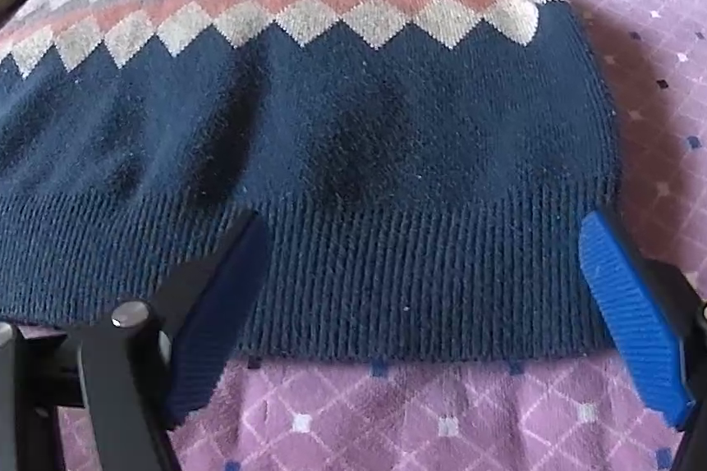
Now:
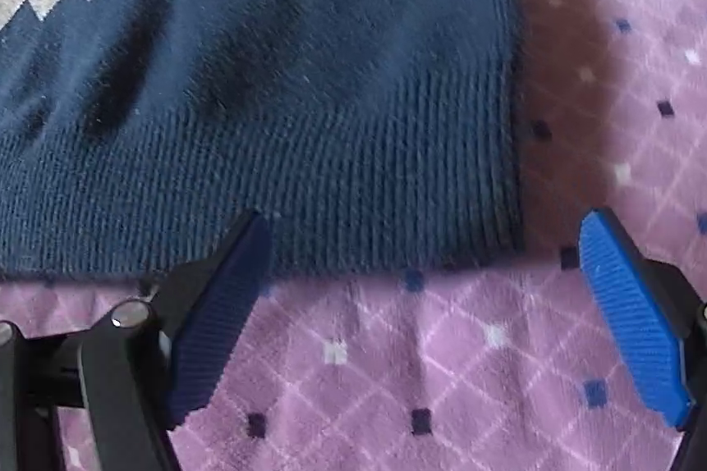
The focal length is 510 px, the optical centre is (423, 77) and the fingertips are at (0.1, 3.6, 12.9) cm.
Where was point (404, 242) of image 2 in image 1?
[522, 338]
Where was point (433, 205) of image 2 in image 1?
[547, 307]
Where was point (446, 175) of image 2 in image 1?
[559, 282]
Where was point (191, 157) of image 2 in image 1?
[311, 245]
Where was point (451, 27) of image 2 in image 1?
[555, 141]
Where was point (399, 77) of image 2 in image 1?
[510, 185]
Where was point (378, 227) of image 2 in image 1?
[498, 323]
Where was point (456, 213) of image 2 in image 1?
[570, 316]
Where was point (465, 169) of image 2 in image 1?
[576, 278]
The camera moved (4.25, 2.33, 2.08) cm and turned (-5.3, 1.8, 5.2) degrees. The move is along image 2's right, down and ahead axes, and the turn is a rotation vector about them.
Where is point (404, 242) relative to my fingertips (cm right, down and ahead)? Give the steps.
Same point in image 1: (522, 338)
Lens distortion: too large to triangulate
Depth by eye ≈ 14.9 cm
Right of the camera ≈ -0.6 cm
Down from the camera ≈ 5.0 cm
Offset = (right, down, depth) − fingertips = (-0.6, 5.0, 14.9) − (0.1, 3.6, 12.9) = (-0.7, 1.4, 2.0) cm
If I closed now, would that point be between the fingertips? no
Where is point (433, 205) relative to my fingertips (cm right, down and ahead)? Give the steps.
Same point in image 1: (547, 307)
Lens distortion: too large to triangulate
Depth by eye ≈ 15.3 cm
Right of the camera = (x − centre x) × depth / focal length = (433 − 423) × 15.3 / 510 = 0.3 cm
Down from the camera = (y − centre y) × depth / focal length = (205 − 77) × 15.3 / 510 = 3.8 cm
Offset = (right, down, depth) − fingertips = (0.3, 3.8, 15.3) − (0.1, 3.6, 12.9) = (0.2, 0.2, 2.4) cm
If I closed now, would that point be between the fingertips? no
